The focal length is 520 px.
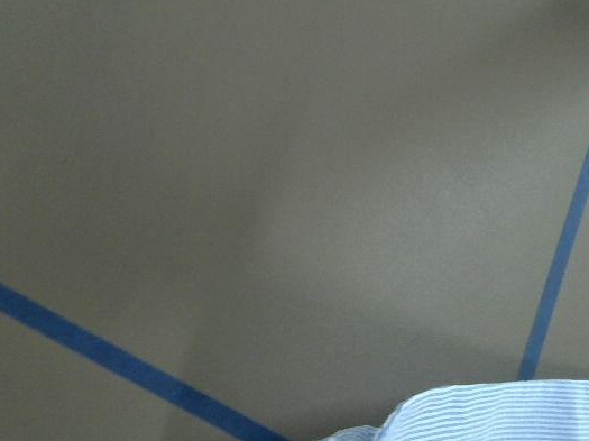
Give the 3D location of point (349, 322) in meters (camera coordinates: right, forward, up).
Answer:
(0.028, 0.263, -0.052)

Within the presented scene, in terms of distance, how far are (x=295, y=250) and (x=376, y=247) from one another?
0.148 ft

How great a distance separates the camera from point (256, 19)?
29.1 centimetres

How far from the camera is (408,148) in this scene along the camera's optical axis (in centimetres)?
30.0

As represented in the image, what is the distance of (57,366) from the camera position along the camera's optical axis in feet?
0.722

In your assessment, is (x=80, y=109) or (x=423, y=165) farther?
(x=423, y=165)

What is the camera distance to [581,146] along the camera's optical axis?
1.113 ft

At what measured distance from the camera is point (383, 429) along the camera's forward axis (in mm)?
200

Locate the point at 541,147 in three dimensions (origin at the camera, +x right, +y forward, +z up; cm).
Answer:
(15.3, 32.9, 4.5)

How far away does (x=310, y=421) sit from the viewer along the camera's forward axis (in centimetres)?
24.5

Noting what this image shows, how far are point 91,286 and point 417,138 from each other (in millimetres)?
193

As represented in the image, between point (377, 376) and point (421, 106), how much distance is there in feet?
0.514

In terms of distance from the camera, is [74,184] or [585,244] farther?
[585,244]

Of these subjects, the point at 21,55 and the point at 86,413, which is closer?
the point at 86,413

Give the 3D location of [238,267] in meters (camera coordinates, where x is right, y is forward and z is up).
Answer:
(-0.027, 0.254, -0.023)

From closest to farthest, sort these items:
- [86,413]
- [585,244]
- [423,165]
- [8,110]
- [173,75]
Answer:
[86,413]
[8,110]
[173,75]
[423,165]
[585,244]

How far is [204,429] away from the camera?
9.09 inches

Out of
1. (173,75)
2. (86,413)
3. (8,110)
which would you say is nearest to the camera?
(86,413)

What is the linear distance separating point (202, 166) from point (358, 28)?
12.9cm

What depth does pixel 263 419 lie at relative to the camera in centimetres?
23.9

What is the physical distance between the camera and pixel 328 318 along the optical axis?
10.26 inches

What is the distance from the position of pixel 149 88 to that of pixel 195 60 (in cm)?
3.0
